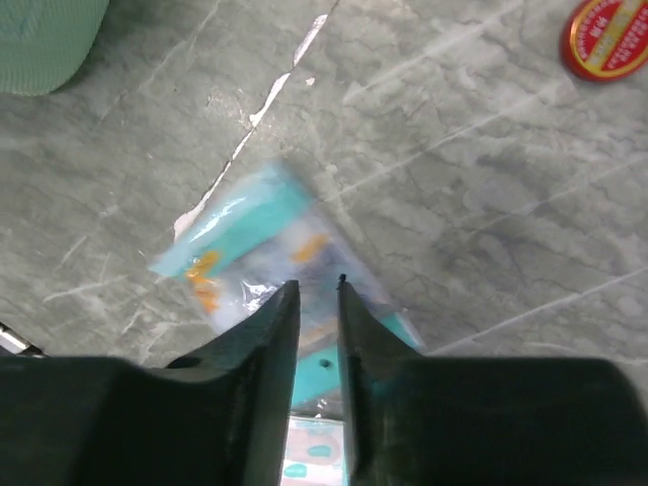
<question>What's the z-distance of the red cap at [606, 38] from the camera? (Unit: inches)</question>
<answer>about 5 in</answer>
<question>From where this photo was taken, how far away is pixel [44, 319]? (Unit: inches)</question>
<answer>about 8 in</answer>
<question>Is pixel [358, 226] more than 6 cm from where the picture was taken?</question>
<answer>yes</answer>
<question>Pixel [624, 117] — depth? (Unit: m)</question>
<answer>about 0.13 m</answer>
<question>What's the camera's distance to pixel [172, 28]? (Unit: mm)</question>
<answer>about 141 mm</answer>
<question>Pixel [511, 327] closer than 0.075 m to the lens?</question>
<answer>no</answer>
